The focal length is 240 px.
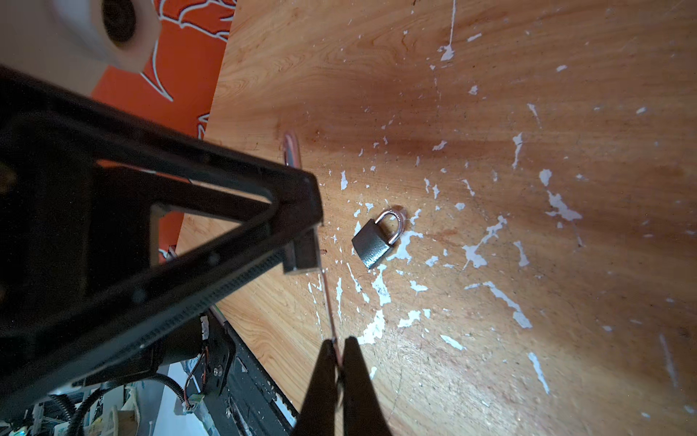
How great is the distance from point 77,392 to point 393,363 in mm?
351

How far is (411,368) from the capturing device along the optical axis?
7.31 inches

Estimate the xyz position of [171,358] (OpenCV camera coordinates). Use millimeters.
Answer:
(-248, 203, 359)

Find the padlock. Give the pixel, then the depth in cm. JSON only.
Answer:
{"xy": [302, 258], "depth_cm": 7.4}

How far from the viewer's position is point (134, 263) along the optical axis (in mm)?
88

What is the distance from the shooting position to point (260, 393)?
0.299 metres

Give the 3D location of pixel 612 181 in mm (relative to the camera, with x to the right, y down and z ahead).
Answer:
(148, -15, 133)

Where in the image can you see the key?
(327, 301)

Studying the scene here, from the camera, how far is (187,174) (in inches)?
2.66

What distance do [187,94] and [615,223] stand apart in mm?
746

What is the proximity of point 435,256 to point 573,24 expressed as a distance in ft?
0.543

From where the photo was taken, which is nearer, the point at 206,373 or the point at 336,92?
the point at 336,92

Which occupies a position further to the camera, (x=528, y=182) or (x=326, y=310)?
(x=326, y=310)

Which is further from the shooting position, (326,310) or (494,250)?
(326,310)

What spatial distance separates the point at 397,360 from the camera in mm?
194

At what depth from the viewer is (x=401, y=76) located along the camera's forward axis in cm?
23.5

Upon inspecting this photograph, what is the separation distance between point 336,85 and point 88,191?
0.278m

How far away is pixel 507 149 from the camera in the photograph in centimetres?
16.8

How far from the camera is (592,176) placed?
0.452 ft
